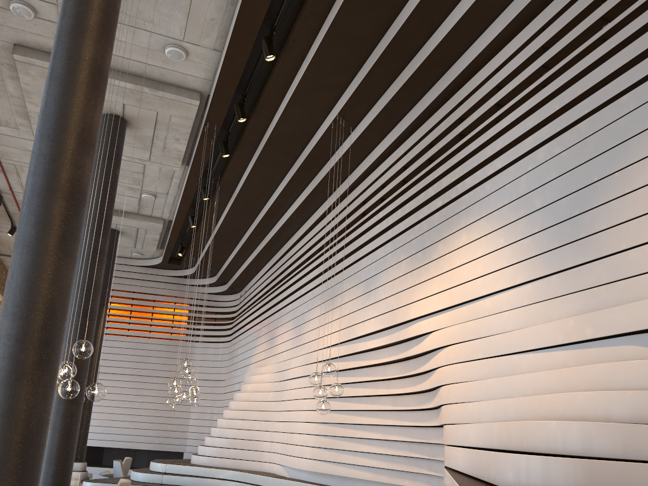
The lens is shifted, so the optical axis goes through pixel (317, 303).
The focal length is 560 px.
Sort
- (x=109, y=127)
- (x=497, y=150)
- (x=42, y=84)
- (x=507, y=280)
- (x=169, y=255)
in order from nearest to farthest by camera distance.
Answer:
(x=507, y=280) → (x=497, y=150) → (x=42, y=84) → (x=109, y=127) → (x=169, y=255)

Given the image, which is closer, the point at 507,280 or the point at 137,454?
the point at 507,280

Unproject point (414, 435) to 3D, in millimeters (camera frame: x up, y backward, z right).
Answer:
(-1561, -6613, 1146)

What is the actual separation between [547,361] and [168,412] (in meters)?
13.1

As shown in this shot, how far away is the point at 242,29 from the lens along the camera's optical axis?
20.3 ft

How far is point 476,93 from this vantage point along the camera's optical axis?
5.41 meters

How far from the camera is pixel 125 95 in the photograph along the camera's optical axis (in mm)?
7708

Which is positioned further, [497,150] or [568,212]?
[497,150]

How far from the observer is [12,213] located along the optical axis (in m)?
13.0

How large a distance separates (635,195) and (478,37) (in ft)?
8.75

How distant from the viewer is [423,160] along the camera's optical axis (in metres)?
6.28

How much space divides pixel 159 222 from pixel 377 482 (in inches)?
315

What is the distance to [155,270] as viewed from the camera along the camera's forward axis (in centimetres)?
1600

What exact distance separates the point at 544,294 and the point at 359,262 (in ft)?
11.6

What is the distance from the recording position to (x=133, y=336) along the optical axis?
15.9 meters

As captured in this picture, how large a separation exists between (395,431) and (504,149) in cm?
365

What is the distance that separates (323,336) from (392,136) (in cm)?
307

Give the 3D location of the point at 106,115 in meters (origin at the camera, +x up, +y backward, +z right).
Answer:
(2.75, -8.18, -3.09)

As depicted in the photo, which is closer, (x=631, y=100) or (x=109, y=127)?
(x=631, y=100)

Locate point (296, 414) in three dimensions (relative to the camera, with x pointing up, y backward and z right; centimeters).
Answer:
(-181, -904, -34)

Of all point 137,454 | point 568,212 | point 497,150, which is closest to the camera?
point 568,212

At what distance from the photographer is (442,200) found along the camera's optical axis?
5.63 metres

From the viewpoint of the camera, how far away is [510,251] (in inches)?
177
